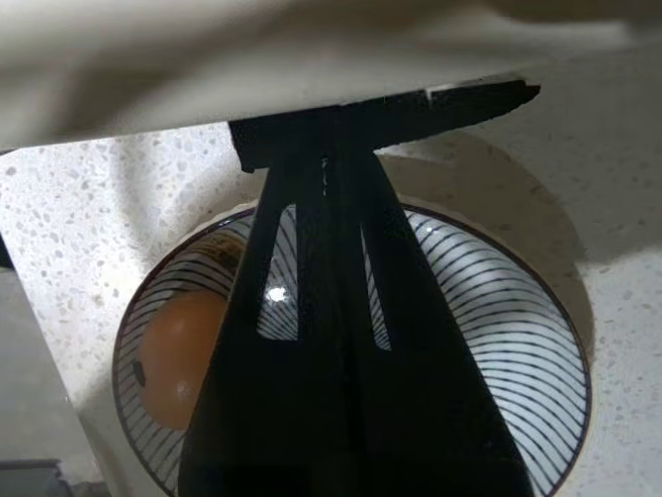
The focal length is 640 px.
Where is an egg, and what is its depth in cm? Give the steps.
Pixel: (180, 338)
Endpoints: (153, 420), (194, 290)
Apparent span = √((194 − 153)² + (420 − 290)²) = 136 px
Physical span ≈ 5.2 cm
Depth = focal length × physical span ÷ apparent span = 640 × 5.2 ÷ 136 = 24.5 cm
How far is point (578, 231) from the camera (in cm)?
23.5
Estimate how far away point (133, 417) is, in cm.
26.0
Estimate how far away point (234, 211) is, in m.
0.22
